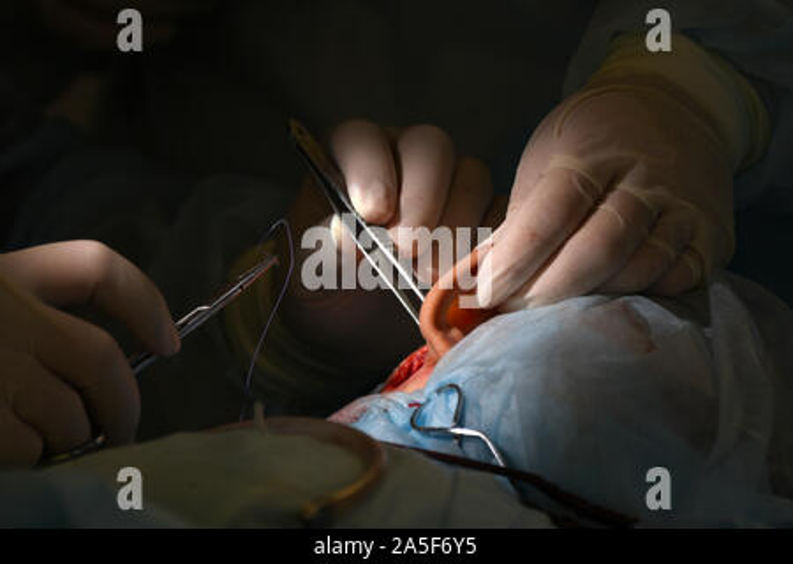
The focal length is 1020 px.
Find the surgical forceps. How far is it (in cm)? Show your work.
Pixel: (182, 332)
Endpoints: (50, 464), (266, 256)
Apparent span = √((266 - 50)² + (464 - 256)²) = 300 px
True span ≈ 13.5 cm
Distance from the camera = focal length · true span / apparent span = 1020 · 13.5 / 300 = 45.9 cm
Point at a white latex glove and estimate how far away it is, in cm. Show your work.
Pixel: (619, 191)
Endpoints: (481, 304), (742, 85)
Apparent span = √((742 - 481)² + (304 - 85)²) = 341 px
True span ≈ 15.3 cm
Distance from the camera = focal length · true span / apparent span = 1020 · 15.3 / 341 = 45.8 cm
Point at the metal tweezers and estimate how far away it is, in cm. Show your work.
Pixel: (358, 221)
Endpoints: (289, 120), (418, 323)
Apparent span = √((418 - 289)² + (323 - 120)²) = 241 px
True span ≈ 12.5 cm
Distance from the camera = focal length · true span / apparent span = 1020 · 12.5 / 241 = 52.9 cm
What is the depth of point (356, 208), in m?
0.52
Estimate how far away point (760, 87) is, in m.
0.54
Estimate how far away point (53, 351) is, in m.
0.38
